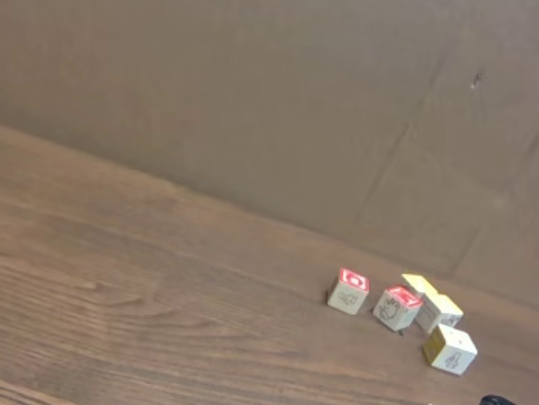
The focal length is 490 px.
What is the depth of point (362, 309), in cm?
49.8
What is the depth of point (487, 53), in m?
0.517
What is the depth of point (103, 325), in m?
0.360
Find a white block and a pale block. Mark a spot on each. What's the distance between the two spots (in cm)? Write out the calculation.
White block: pixel (450, 351), depth ~ 43.7 cm
Pale block: pixel (396, 307), depth ~ 47.6 cm
Difference across the image ~ 4.9 cm
Depth difference = 47.6 - 43.7 = 3.9 cm
Straight-line distance = sqrt(difference across the image**2 + depth difference**2) = sqrt(4.9**2 + 3.9**2) = 6.3 cm
